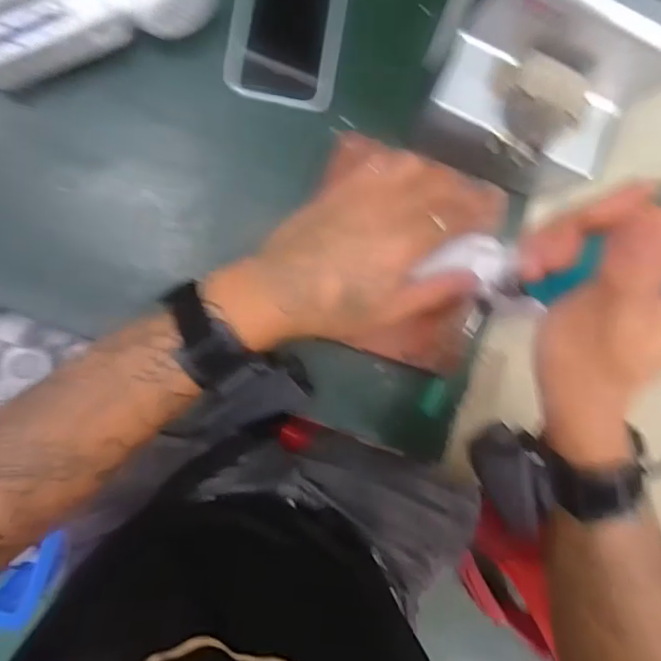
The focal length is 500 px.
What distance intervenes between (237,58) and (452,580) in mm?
1265

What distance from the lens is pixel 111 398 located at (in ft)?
0.942

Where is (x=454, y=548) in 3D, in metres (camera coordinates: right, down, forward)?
(0.136, 0.233, 0.575)

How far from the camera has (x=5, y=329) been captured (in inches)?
24.51

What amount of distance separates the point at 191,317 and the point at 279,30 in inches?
9.16

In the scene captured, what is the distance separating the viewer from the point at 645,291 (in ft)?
0.662

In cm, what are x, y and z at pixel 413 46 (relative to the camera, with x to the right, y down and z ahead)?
(6.9, -23.5, 38.0)

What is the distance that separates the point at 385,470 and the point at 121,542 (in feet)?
0.830

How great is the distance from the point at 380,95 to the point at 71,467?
338 millimetres

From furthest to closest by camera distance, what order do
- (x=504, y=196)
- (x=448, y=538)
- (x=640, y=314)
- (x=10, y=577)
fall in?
(x=10, y=577)
(x=448, y=538)
(x=504, y=196)
(x=640, y=314)

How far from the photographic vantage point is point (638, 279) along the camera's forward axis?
19.8 cm

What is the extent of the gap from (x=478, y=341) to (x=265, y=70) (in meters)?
0.268

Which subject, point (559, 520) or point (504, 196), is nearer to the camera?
point (559, 520)

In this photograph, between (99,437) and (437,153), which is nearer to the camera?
(99,437)

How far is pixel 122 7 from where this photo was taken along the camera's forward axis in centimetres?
31.1

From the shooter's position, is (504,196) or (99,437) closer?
(99,437)

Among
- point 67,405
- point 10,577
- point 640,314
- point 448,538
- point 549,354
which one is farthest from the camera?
point 10,577

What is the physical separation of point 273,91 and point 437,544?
1.580 feet

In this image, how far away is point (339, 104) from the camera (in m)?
0.377

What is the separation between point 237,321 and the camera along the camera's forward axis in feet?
0.948

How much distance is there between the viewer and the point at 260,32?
1.148 ft

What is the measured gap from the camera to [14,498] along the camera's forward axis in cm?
28.1

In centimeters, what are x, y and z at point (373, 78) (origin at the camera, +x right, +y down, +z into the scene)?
(3.5, -20.7, 38.1)
